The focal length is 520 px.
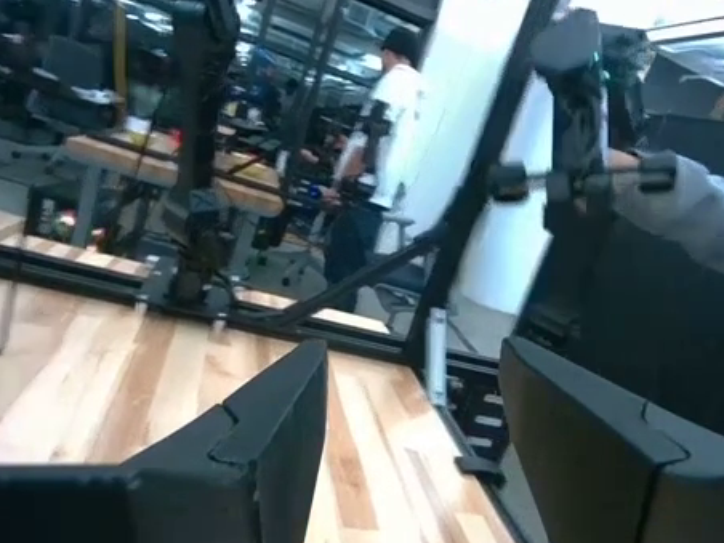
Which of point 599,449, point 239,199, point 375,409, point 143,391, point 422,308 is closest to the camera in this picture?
point 599,449

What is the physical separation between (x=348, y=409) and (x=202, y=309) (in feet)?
0.846

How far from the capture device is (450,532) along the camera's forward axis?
0.486 metres

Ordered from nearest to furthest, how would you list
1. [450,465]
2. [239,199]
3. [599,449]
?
[599,449] < [450,465] < [239,199]

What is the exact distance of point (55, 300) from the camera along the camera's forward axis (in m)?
0.673

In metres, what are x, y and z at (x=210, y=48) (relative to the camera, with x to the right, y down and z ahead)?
(-0.176, -0.259, 0.605)

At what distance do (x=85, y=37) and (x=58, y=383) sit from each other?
3.866 m

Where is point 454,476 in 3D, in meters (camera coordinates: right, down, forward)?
(0.104, 0.231, 0.580)

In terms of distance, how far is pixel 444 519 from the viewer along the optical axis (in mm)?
502

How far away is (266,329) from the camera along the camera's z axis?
775mm

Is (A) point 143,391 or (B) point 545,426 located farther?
(A) point 143,391

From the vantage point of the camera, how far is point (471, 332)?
3761mm

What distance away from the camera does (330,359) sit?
2.533 feet

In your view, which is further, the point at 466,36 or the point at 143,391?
the point at 466,36

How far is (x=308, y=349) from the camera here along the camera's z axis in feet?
0.323

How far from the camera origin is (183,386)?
57.8 centimetres

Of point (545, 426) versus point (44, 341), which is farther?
point (44, 341)

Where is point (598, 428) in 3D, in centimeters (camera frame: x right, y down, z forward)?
(3.2, 2.1, 6.9)

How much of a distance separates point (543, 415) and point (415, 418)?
24.37 inches

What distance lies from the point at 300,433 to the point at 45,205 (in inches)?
109.43

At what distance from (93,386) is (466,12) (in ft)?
12.690

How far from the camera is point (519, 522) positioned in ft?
1.721

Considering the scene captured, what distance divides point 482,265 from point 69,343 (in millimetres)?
3654
